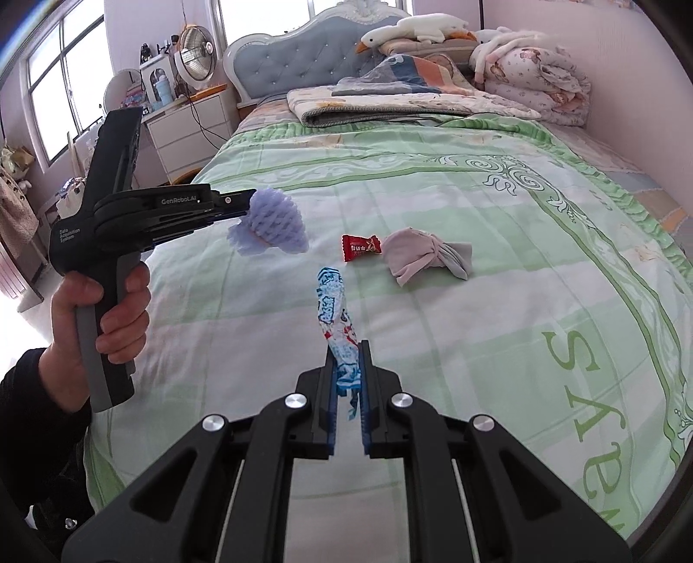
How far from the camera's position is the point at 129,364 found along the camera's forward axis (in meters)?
0.136

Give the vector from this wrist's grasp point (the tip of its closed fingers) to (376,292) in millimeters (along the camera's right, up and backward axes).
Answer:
(23, 27, -95)

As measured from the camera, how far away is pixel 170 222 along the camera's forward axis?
0.144m

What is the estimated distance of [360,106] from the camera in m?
0.605

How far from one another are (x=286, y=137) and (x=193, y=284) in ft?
1.605

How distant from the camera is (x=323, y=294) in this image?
13.4 centimetres

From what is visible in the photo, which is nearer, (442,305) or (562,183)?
(442,305)

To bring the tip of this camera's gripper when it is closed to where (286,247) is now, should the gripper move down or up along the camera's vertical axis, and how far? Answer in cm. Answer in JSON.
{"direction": "up", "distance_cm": 6.5}

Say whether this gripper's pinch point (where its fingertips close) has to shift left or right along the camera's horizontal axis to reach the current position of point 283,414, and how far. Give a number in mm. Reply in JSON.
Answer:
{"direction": "left", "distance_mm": 21}

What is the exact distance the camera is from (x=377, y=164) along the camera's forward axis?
1.346 ft

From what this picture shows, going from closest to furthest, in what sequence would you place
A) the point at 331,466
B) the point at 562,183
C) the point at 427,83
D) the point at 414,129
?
the point at 331,466 < the point at 562,183 < the point at 414,129 < the point at 427,83

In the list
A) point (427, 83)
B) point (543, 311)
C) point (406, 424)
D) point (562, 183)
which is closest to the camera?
point (406, 424)

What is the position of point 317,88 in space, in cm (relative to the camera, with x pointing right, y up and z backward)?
(-15.8, 99.3, -110.9)

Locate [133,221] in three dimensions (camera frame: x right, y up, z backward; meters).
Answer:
(-0.126, 0.035, -0.115)

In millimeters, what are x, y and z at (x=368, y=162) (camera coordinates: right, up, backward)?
(35, 201, -419)

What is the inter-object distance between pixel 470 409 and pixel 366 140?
1.719 ft

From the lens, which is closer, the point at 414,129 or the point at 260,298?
the point at 260,298

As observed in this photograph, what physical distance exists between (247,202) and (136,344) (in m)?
0.145

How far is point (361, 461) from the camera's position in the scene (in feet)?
0.429

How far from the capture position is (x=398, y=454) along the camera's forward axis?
6.6 centimetres

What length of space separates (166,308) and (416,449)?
25.9 centimetres

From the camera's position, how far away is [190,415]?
152 mm

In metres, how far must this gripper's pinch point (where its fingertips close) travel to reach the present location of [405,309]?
0.093

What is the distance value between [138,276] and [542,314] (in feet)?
1.056

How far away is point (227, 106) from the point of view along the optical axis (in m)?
1.333

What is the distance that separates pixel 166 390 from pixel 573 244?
1.520ft
